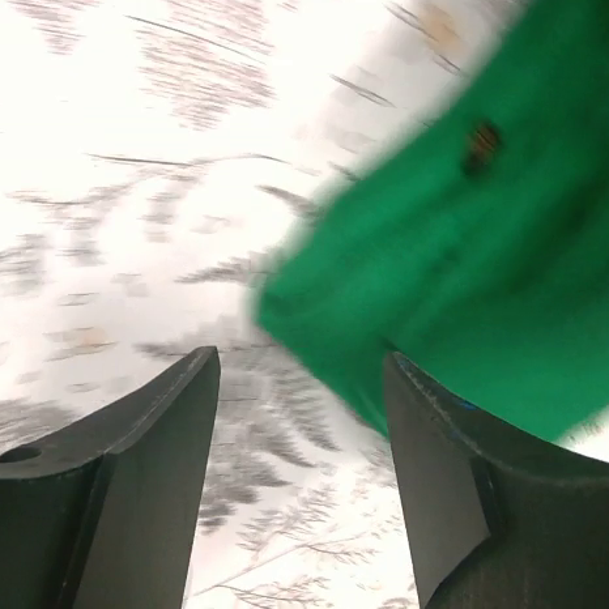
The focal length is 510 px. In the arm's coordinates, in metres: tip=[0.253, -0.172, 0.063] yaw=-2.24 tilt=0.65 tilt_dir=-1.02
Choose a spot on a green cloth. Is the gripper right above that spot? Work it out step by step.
Green cloth: at (546, 279)
Where the gripper would land: (269, 316)
Gap right in the image ~ 0.104 m
Gap up in the image ~ 0.013 m
Image right, in the arm's axes = (cos(yaw), sin(yaw)) = (cos(-2.24), sin(-2.24)) = (-0.620, -0.784)
Image up, in the arm's axes = (-sin(yaw), cos(yaw)) = (0.784, -0.620)
Move = gap right * image right + gap up * image up = 0.104 * (-0.620, -0.784) + 0.013 * (0.784, -0.620) = (-0.054, -0.090) m
Goal = tip + move = (0.253, -0.172) + (-0.054, -0.090) = (0.199, -0.262) m
Distance to move = sqrt((-0.054)**2 + (-0.090)**2) = 0.105 m
Lined up (within 0.02 m)? 0.105 >= 0.02, so no
